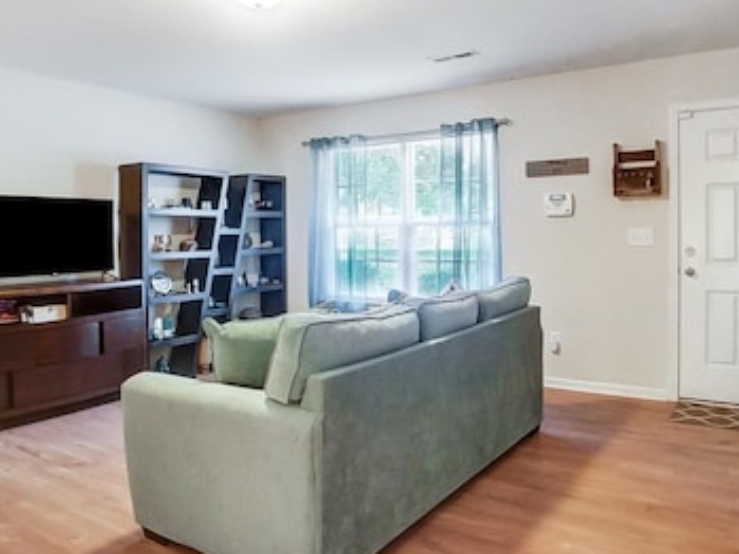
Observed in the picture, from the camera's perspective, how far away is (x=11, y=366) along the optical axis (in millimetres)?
3950

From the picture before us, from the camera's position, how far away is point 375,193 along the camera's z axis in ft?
18.0

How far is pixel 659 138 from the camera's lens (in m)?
4.13

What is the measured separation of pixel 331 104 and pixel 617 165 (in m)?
2.64

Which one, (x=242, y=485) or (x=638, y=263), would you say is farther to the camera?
(x=638, y=263)

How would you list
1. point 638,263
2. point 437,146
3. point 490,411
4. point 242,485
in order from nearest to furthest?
point 242,485 < point 490,411 < point 638,263 < point 437,146

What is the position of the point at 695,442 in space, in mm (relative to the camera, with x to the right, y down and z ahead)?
(1824, 914, 3442)

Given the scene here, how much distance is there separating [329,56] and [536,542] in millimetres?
3076

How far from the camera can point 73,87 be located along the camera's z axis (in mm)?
4616

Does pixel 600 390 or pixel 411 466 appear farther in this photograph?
pixel 600 390

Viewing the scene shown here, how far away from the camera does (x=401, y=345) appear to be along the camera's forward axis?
8.09 ft

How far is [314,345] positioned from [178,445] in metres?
0.69

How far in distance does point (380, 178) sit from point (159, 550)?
3.66 metres

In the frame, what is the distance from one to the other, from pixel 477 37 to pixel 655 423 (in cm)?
260

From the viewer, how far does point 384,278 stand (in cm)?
550

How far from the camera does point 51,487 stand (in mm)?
3098

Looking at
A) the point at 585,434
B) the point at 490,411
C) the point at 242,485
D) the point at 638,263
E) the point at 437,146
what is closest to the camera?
the point at 242,485

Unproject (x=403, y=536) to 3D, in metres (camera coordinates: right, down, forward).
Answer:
(0.14, 1.01, 2.52)

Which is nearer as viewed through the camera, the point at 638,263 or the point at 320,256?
the point at 638,263

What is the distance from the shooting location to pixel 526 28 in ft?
11.1

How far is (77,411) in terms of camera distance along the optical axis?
4.38m

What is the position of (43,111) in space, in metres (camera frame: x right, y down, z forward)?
(-2.37, -1.23, 4.45)

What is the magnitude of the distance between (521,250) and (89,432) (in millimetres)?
3245
